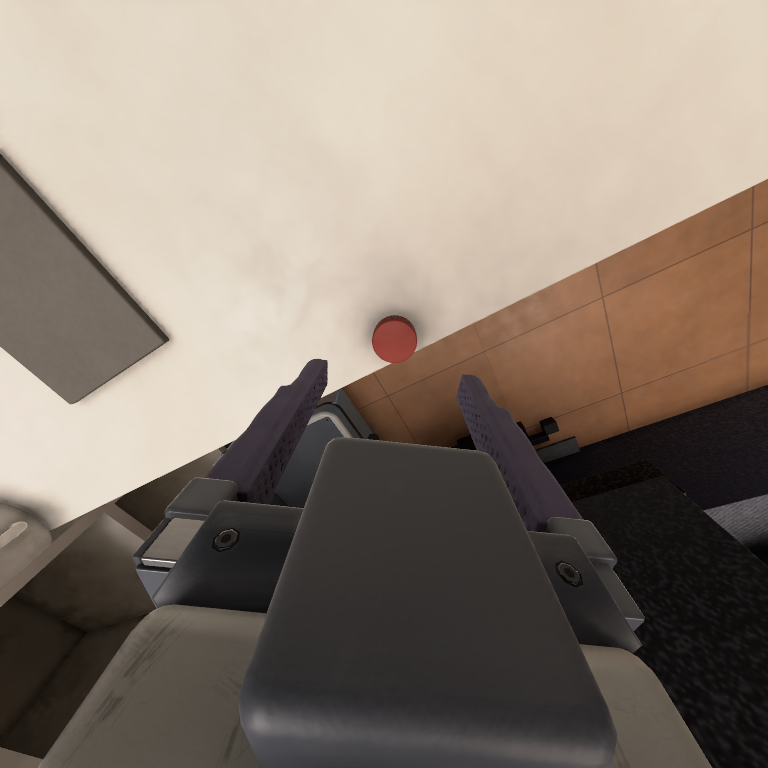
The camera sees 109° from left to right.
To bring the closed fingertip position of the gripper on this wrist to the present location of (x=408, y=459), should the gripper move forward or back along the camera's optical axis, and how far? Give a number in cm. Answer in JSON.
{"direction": "back", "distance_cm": 12.2}

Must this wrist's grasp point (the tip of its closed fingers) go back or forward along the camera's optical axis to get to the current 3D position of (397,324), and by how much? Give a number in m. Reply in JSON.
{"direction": "forward", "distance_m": 0.028}

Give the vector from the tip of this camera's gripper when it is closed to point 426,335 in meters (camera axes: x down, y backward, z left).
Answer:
(-0.035, -0.047, -0.028)

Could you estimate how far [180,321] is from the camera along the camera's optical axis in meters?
0.220

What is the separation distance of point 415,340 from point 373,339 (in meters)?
0.031

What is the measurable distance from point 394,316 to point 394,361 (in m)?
0.034

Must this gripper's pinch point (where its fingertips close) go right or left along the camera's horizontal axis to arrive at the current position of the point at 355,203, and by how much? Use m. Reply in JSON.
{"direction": "left", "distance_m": 0.024}

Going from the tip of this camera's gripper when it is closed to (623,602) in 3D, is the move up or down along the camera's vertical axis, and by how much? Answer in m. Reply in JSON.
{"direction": "down", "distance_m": 0.051}

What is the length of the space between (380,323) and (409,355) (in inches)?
1.28

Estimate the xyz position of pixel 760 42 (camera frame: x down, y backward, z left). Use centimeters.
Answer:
(-17.5, -13.9, -19.3)

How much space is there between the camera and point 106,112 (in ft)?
0.535

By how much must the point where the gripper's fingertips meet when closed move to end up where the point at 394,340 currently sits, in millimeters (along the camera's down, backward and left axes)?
(-29, -34, -2)

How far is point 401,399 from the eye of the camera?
1095 millimetres

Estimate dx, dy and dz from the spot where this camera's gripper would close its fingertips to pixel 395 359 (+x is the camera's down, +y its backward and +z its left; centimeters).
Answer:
(-1.6, -4.1, -0.3)

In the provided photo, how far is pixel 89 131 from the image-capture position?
0.549 ft

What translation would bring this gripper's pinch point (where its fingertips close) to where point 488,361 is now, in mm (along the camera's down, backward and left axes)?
(-80, -838, -380)

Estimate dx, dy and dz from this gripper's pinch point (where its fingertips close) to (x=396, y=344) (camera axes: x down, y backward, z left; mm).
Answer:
(-27, -35, -4)

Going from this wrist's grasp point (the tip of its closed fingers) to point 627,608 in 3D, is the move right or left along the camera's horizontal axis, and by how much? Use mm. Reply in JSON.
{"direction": "right", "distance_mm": 47}

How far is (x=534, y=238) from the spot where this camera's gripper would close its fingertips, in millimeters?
135

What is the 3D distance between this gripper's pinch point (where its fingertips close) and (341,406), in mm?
811
